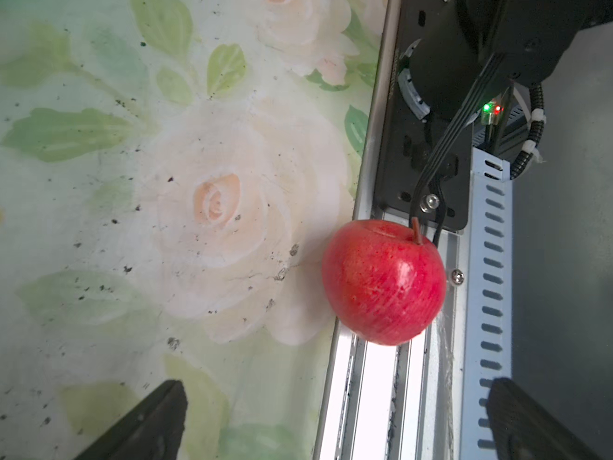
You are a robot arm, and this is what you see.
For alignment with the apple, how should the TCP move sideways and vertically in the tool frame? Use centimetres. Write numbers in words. Two centimetres right, then zero centimetres up
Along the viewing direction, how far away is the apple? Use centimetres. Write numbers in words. Fifteen centimetres
